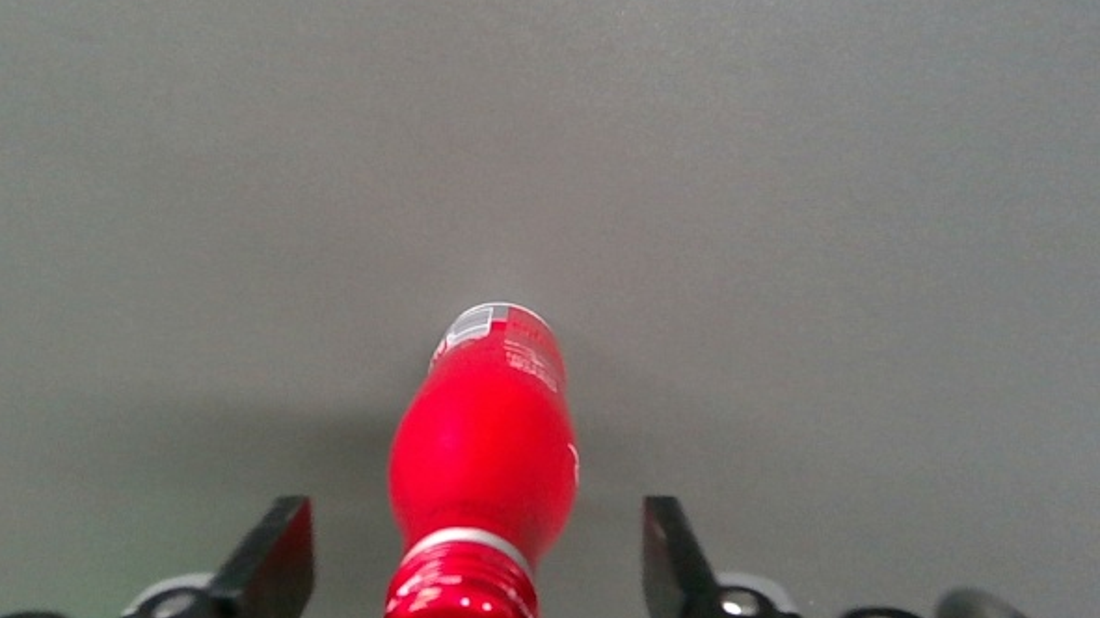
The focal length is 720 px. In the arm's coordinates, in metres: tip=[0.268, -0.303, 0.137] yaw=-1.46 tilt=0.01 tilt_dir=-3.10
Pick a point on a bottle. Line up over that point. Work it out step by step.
Bottle: pixel (486, 458)
Spot straight below the gripper: (467, 521)
Offset right in the image ≈ 0.004 m
Offset up in the image ≈ 0.010 m
Image right, in the arm's axes = (cos(yaw), sin(yaw)) = (cos(-1.46), sin(-1.46)) = (0.111, -0.994)
Image up, in the arm's axes = (-sin(yaw), cos(yaw)) = (0.994, 0.111)
Move = offset right × image right + offset up × image up = 0.004 × (0.111, -0.994) + 0.010 × (0.994, 0.111) = (0.010, -0.003) m
Target = tip + move = (0.268, -0.303) + (0.010, -0.003) = (0.278, -0.306) m
Distance to move = √(0.010² + (-0.003)²) = 0.010 m
Already lined up (within 0.02 m)? 0.010 < 0.02, so yes
